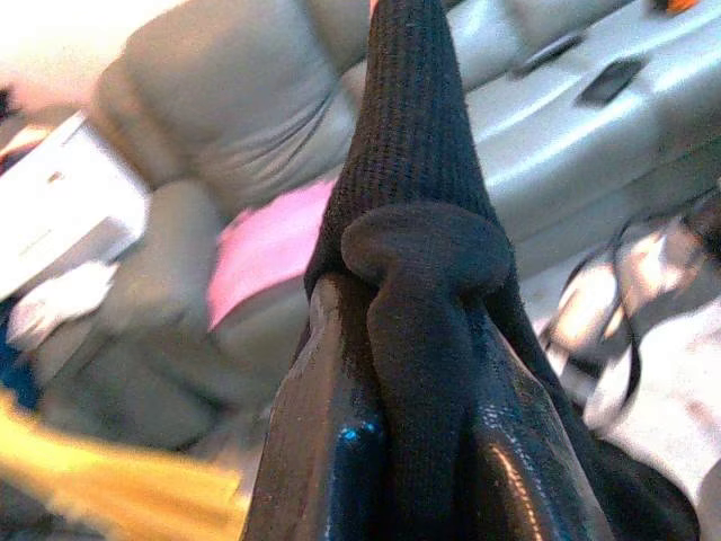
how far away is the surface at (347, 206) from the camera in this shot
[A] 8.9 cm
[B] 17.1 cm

[A]

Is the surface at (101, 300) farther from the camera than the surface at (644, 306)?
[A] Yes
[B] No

[A]

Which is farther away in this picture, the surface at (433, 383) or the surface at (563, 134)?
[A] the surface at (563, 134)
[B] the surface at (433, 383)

[A]

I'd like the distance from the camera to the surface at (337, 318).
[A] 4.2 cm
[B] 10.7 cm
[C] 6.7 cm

[C]

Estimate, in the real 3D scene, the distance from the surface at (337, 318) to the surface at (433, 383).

1.8 cm

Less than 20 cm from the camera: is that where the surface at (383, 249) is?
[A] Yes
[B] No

[A]

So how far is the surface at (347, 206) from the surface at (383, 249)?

2.1 cm

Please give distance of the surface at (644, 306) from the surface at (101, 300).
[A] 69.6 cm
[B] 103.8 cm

[B]

